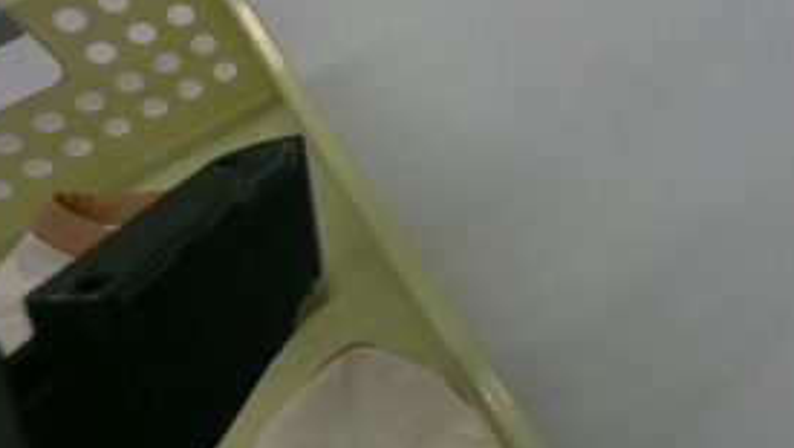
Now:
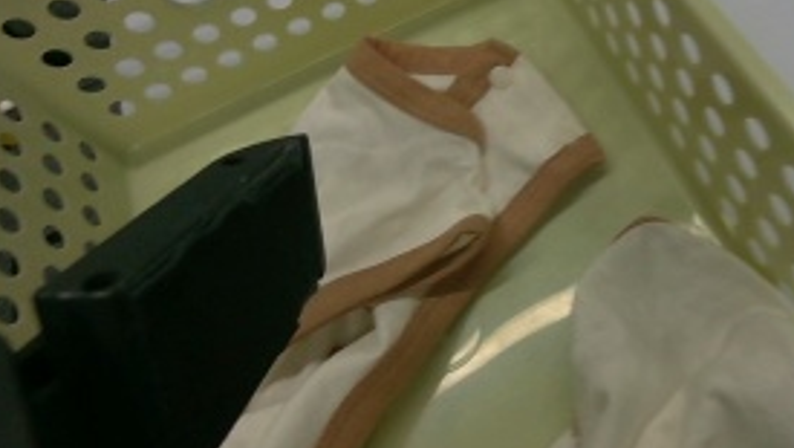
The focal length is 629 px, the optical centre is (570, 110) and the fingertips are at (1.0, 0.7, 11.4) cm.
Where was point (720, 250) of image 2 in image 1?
[420, 369]
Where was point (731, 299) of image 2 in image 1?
[435, 421]
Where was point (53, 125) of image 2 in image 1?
out of view
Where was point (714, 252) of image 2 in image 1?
[414, 373]
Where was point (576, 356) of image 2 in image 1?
out of view
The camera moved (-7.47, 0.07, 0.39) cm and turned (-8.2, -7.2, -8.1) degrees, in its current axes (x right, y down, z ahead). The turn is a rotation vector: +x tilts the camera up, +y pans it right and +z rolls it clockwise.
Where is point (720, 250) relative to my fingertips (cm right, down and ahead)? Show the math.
Match in image 1: (420, 369)
Lens distortion: small
With the camera's turn undone = (420, 369) rotated by (8.2, 7.2, 8.1) degrees = (480, 248)
Disparity in x = 480 - 720 = -240 px
Pixels from centre = 480 - 570 = -90 px
Depth = (focal length * move right - pixels from centre * move ahead) / disparity = (629 * (-7.47) - (-90) * 0.39) / (-240) = (-4698.63 - (-35.1)) / (-240) = -4663.53 / (-240) = 19.4 cm
Right of the camera = (x - centre x) * depth / focal length = (720 - 570) * 19.4 / 629 = 4.6 cm
Down from the camera = (y - centre y) * depth / focal length = (250 - 110) * 19.4 / 629 = 4.3 cm
From the fingertips = (right, down, depth) - fingertips = (4.6, 4.3, 19.4) - (1.0, 0.7, 11.4) = (3.6, 3.6, 8.0) cm
Is that point where the fingertips would close? no
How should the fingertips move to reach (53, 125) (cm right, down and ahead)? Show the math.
Match in image 1: out of view, so can't triangulate
Depth by eye ~ 22.5 cm
Right of the camera ~ -18.7 cm
Down from the camera ~ 0.5 cm
From the fingertips = (right, down, depth) - fingertips = (-18.7, 0.5, 22.5) - (1.0, 0.7, 11.4) = (-19.7, -0.2, 11.1) cm
Is that point where the fingertips would close? no
